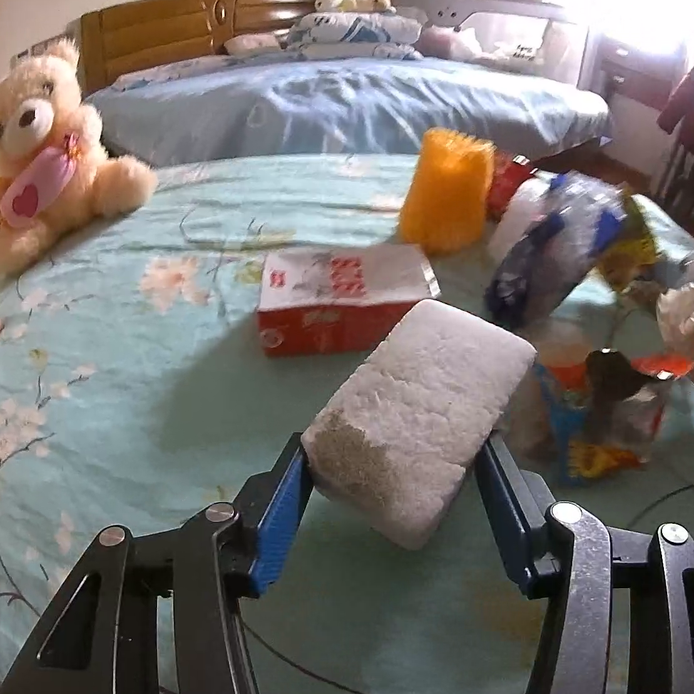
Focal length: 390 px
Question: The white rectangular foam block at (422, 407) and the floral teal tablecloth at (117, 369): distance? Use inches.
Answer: Somewhere around 6.6 in.

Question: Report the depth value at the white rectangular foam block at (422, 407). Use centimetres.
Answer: Approximately 11.4 cm.

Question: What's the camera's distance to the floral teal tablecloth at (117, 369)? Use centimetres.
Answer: Roughly 17.0 cm.

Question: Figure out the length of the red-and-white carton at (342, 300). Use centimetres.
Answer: Best guess, 8.4 cm.

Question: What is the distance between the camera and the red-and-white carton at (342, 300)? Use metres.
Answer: About 0.176 m.

